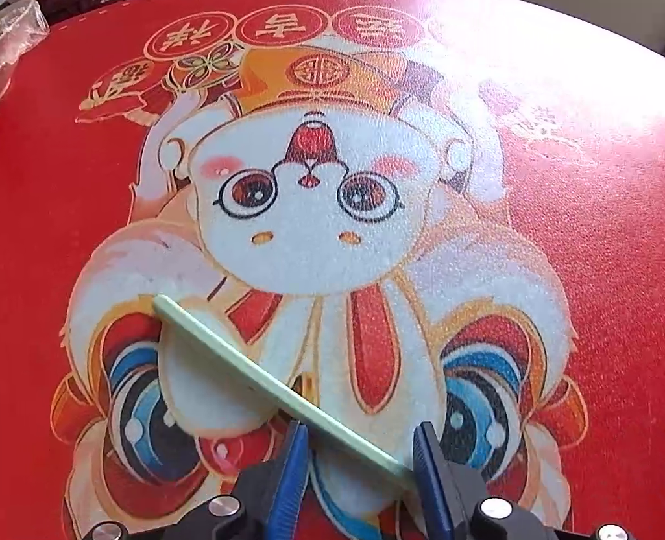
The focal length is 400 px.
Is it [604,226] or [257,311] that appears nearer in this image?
[257,311]

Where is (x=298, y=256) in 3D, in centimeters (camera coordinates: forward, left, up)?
(16.0, 1.3, 0.6)

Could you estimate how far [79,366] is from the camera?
0.14m

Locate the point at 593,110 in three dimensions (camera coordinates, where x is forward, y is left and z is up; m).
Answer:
(0.229, -0.184, 0.125)

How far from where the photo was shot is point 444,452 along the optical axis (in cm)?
12.2

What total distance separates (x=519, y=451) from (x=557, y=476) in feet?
0.06

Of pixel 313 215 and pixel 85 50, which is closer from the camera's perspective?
pixel 313 215

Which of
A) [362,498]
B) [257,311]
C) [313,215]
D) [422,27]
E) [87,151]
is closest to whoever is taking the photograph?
[362,498]

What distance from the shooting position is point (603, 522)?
0.10m

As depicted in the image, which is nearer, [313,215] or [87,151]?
[313,215]

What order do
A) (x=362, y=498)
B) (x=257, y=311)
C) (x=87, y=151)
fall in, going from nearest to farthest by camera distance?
(x=362, y=498), (x=257, y=311), (x=87, y=151)

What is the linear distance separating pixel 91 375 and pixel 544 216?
0.698ft

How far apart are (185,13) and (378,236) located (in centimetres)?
29.6

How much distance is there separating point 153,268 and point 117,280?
0.69 inches

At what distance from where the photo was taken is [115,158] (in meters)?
0.19

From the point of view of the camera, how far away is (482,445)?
0.12 metres

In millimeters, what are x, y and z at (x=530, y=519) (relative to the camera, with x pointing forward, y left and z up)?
(62, -40, -50)

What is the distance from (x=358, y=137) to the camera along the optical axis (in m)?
0.20

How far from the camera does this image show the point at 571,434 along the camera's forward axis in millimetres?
123

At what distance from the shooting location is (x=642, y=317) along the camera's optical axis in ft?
0.49

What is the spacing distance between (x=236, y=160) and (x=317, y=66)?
0.309 feet

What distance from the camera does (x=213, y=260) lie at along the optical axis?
0.16 metres
